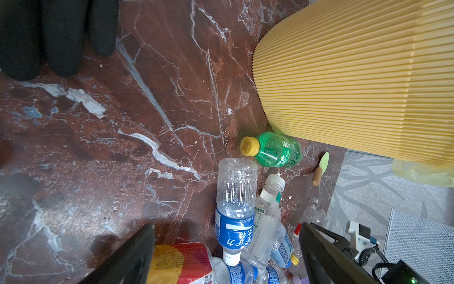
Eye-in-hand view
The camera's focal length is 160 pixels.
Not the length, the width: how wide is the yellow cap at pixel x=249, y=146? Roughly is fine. I'd put it at 33 mm.
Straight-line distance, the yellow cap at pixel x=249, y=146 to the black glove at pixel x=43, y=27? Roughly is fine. 241 mm
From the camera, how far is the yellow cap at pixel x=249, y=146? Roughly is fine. Maybe 258 mm.
